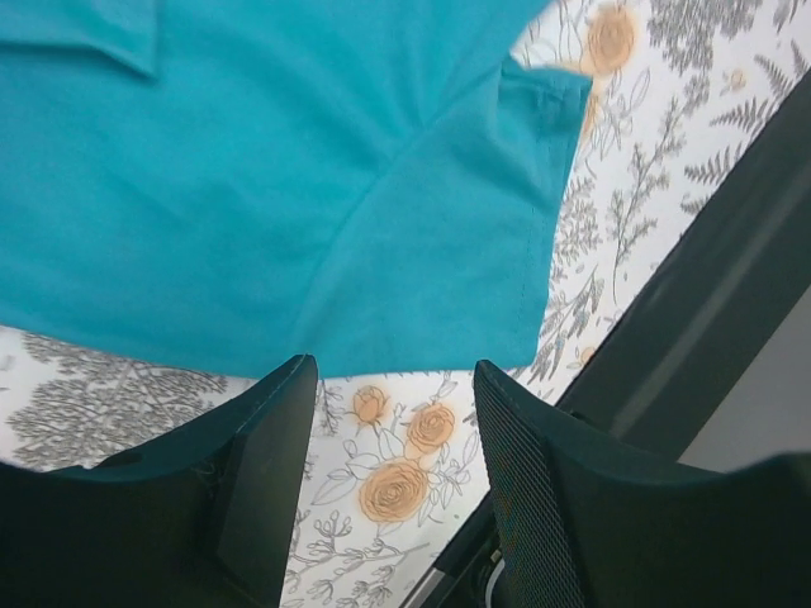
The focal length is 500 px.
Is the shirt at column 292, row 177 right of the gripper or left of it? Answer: Left.
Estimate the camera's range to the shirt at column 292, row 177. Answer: 20.5 centimeters.
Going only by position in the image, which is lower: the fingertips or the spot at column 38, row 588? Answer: The spot at column 38, row 588.
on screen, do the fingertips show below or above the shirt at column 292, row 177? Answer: Below.
